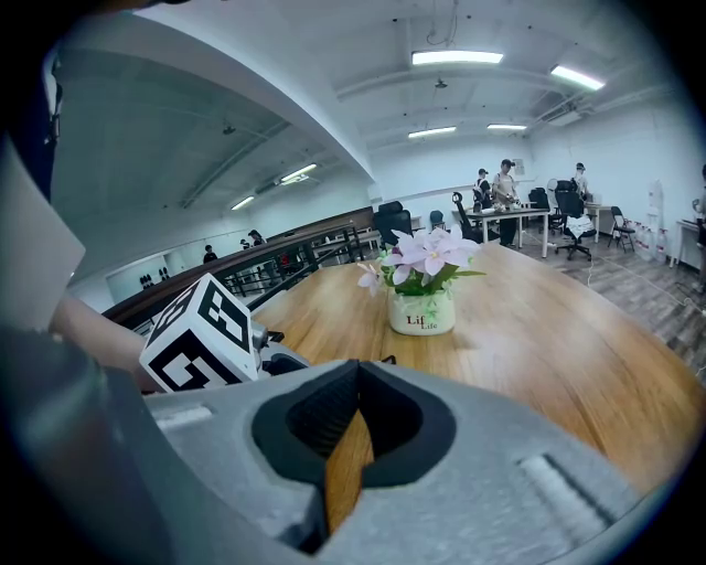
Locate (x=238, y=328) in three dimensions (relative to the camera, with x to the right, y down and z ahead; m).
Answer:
(-0.095, 0.040, 0.116)

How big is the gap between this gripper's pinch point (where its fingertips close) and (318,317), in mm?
352

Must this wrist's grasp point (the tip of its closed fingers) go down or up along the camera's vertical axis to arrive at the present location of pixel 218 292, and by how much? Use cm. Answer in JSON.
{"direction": "up", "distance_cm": 4.1}

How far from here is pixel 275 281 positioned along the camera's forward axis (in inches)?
135.59

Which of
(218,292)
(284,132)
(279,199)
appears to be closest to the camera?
(218,292)

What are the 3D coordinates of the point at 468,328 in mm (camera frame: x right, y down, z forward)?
(203, 89, 261)

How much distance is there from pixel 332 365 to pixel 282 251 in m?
0.93

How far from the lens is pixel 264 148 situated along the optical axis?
2989 millimetres

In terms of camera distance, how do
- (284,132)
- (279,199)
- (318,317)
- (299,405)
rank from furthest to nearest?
(279,199)
(284,132)
(318,317)
(299,405)

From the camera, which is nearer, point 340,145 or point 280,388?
point 280,388

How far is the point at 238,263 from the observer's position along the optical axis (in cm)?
60.5

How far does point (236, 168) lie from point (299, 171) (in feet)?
5.78

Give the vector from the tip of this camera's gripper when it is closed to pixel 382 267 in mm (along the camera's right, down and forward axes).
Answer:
(47, -70, 144)

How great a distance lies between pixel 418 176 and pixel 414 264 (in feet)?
18.49

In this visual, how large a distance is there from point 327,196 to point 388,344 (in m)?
5.71

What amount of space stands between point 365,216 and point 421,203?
6.095ft

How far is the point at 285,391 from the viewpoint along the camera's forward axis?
6.3 centimetres

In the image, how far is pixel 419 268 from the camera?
20.2cm

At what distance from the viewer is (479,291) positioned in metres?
0.35

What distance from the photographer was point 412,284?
26.4cm

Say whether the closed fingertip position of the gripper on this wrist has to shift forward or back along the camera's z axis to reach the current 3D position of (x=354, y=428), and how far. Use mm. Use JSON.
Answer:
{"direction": "forward", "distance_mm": 52}

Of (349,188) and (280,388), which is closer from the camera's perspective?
(280,388)

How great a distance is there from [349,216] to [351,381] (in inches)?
221.14

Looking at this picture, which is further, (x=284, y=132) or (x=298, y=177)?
(x=298, y=177)

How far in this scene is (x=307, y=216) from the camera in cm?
541.7

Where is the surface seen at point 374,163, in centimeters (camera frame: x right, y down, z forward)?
(57.7, -355.9, 453.5)

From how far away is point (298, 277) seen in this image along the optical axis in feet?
3.32
